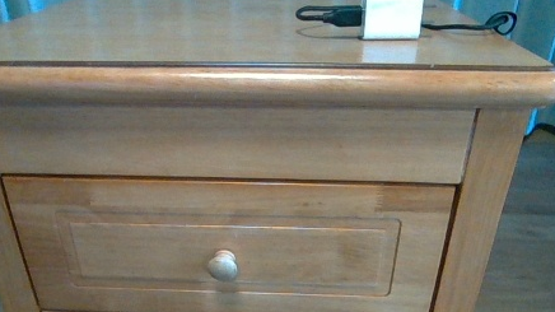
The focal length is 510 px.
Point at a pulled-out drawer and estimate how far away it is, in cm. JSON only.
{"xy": [316, 251], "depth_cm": 42.9}
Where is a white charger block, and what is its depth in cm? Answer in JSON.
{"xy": [392, 12], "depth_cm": 40.0}
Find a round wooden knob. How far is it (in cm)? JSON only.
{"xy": [222, 266], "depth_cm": 42.2}
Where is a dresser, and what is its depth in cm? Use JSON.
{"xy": [171, 161], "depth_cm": 39.3}
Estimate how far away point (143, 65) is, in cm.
35.5
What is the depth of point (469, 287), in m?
0.436
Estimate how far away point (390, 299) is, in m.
0.451
